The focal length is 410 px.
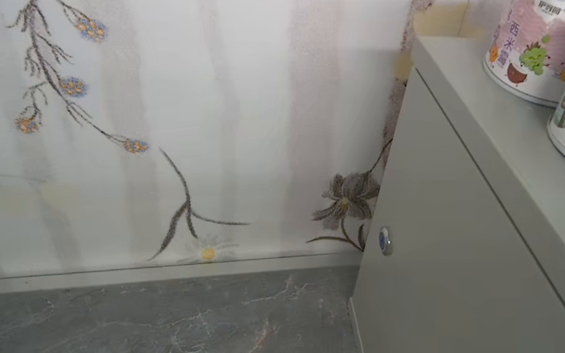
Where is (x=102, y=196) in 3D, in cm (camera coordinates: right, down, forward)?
(-20.8, 2.0, 52.0)

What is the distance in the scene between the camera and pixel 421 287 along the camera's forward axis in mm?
317

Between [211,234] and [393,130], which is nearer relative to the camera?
[393,130]

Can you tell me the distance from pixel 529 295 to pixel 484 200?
5.3cm

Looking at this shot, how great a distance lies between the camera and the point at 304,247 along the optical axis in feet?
2.05

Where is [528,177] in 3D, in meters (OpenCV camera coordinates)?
(0.123, 0.000, 0.193)

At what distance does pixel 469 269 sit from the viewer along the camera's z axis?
0.796ft

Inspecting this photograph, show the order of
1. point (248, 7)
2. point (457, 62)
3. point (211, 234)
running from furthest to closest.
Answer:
1. point (211, 234)
2. point (248, 7)
3. point (457, 62)

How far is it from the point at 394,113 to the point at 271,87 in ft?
0.52

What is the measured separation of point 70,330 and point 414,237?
1.331 feet

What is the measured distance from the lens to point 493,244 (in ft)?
0.71

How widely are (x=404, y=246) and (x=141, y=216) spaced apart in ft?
1.12

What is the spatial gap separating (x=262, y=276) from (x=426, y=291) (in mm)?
298

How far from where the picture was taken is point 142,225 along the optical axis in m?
0.56

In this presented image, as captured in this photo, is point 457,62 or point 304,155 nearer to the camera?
point 457,62

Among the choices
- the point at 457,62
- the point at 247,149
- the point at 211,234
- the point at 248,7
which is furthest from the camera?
the point at 211,234

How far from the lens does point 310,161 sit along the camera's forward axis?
1.720ft

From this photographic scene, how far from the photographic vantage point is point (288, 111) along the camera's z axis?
0.47m

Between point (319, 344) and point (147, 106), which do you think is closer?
point (147, 106)

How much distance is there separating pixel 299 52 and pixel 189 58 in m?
0.11

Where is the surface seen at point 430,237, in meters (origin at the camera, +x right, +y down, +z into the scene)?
(0.110, 0.041, 0.295)

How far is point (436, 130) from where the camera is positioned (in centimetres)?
27.9

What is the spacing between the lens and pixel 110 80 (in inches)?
16.91
